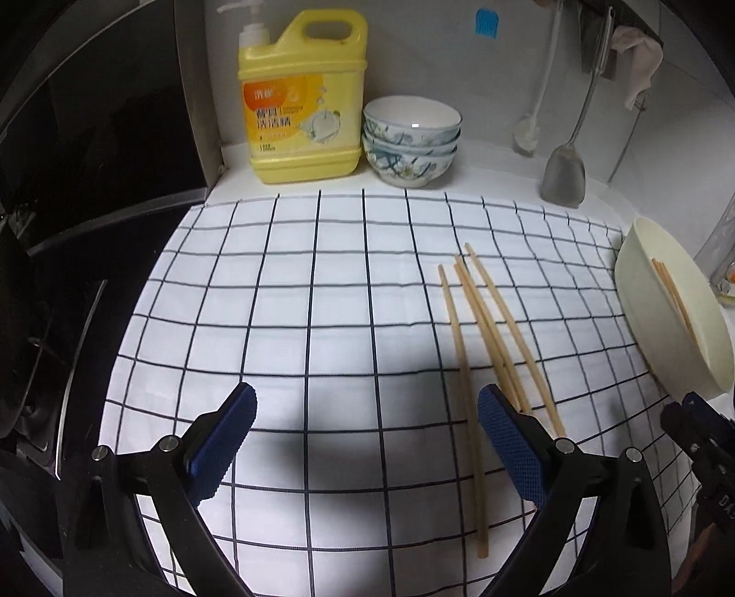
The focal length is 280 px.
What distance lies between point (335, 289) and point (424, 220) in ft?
0.418

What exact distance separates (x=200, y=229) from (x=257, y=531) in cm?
28.1

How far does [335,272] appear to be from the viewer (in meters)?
0.240

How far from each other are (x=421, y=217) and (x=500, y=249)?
0.093m

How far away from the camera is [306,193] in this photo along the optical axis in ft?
0.941

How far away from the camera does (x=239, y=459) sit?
0.147 meters

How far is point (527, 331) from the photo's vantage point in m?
0.217

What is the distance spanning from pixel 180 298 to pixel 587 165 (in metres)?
0.687

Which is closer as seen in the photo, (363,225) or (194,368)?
(194,368)

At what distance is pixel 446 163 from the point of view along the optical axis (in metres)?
0.292

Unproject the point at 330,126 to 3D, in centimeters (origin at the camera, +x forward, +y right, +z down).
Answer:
(26.9, -4.2, -20.3)

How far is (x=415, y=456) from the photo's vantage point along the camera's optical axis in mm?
157

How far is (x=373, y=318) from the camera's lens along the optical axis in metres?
0.215

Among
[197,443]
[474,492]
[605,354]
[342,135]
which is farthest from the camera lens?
[342,135]

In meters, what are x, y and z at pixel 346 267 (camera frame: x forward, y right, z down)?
(0.243, -0.018, -0.034)

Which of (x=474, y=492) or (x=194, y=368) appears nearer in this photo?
(x=474, y=492)

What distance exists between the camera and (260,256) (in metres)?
0.244

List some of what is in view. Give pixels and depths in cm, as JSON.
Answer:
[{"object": "checked cloth", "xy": [299, 298], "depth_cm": 22.2}]
